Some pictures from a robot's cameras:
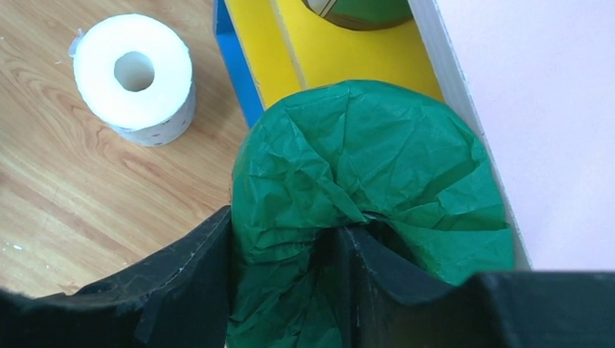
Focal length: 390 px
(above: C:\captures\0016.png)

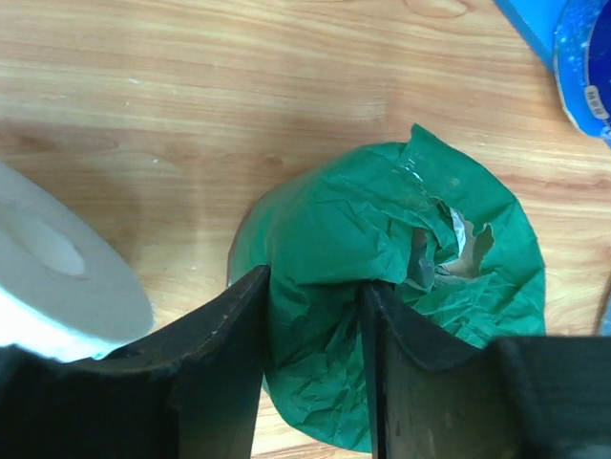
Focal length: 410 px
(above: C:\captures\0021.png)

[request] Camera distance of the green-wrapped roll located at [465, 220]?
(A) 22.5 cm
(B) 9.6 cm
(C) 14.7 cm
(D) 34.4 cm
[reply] C
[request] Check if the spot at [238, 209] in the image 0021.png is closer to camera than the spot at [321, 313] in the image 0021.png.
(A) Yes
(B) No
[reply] B
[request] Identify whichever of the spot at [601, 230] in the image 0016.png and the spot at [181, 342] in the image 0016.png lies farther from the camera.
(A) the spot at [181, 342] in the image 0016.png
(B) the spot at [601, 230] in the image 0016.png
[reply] B
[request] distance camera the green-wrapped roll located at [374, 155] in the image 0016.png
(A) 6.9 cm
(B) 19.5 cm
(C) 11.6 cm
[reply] C
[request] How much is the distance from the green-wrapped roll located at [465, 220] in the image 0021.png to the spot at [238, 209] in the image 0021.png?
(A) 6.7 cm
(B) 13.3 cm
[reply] B
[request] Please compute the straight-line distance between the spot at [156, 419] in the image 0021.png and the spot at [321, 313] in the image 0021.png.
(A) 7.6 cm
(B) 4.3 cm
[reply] A
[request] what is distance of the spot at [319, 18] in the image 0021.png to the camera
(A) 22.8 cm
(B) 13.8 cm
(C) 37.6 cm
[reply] A
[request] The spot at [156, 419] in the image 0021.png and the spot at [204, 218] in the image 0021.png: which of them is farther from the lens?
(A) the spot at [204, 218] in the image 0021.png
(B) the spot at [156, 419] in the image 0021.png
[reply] A
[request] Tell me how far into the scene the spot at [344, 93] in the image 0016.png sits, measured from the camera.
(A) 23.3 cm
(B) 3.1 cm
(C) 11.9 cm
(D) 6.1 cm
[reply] C
